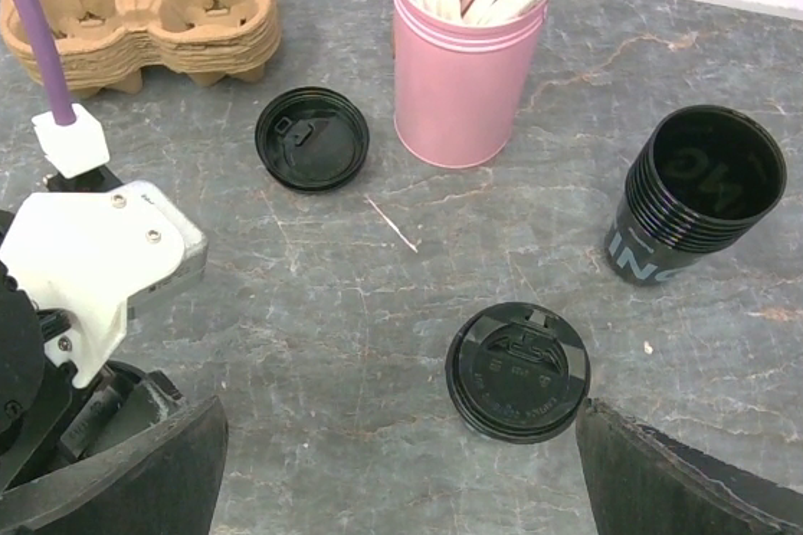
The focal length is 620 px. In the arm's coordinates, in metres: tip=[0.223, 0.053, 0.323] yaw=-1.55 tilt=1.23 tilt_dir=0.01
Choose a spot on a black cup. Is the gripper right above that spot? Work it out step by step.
Black cup: pixel (708, 170)
Spot straight below the gripper: (397, 510)
Offset right in the image ≈ 0.221 m
Offset up in the image ≈ 0.226 m
Image right, in the arm's axes = (cos(yaw), sin(yaw)) = (cos(-1.55), sin(-1.55)) = (0.021, -1.000)
Image up, in the arm's axes = (-sin(yaw), cos(yaw)) = (1.000, 0.021)
Move = offset right · image right + offset up · image up = 0.221 · (0.021, -1.000) + 0.226 · (1.000, 0.021) = (0.231, -0.216) m
Goal = tip + move = (0.223, 0.053) + (0.231, -0.216) = (0.454, -0.163) m
Distance to move = √(0.231² + (-0.216)²) = 0.316 m
Lined up (within 0.02 m)? 0.316 ≥ 0.02, so no
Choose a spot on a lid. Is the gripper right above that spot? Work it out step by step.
Lid: pixel (518, 374)
Spot straight below the gripper: (397, 510)
Offset right in the image ≈ 0.073 m
Offset up in the image ≈ 0.072 m
Image right, in the arm's axes = (cos(yaw), sin(yaw)) = (cos(-1.55), sin(-1.55)) = (0.021, -1.000)
Image up, in the arm's axes = (-sin(yaw), cos(yaw)) = (1.000, 0.021)
Move = offset right · image right + offset up · image up = 0.073 · (0.021, -1.000) + 0.072 · (1.000, 0.021) = (0.074, -0.071) m
Goal = tip + move = (0.223, 0.053) + (0.074, -0.071) = (0.297, -0.018) m
Distance to move = √(0.074² + (-0.071)²) = 0.103 m
Lined up (within 0.02 m)? 0.103 ≥ 0.02, so no
